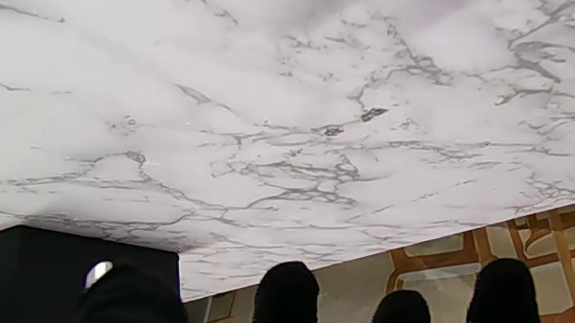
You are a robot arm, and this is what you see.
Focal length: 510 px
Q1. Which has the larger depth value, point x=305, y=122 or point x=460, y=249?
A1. Point x=460, y=249

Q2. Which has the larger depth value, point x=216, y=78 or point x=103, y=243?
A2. Point x=103, y=243

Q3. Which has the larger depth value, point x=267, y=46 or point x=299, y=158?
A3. Point x=299, y=158

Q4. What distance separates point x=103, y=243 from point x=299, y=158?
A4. ~8.1 inches

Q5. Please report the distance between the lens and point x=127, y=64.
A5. ~7.9 inches

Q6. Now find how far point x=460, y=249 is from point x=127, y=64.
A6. ~22.3 inches

